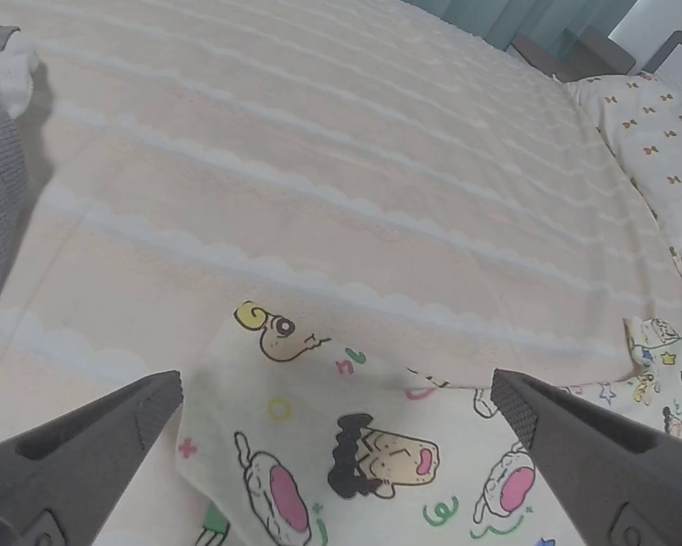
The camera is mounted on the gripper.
Measured from the camera, the point at (x=630, y=209) is 513 mm away.
The estimated depth of the point at (x=56, y=224) from the camera is 154 mm.
The camera is separated from the point at (x=538, y=207) by 358 mm.
In camera coordinates, the point at (x=395, y=373) has a depth of 180 mm.
Of the point at (x=103, y=18) and the point at (x=166, y=195), nearest the camera position is the point at (x=166, y=195).
The depth of the point at (x=299, y=162) is 249 mm.
Measured point to point, the point at (x=56, y=224) and the point at (x=103, y=18) are 285 mm apart.
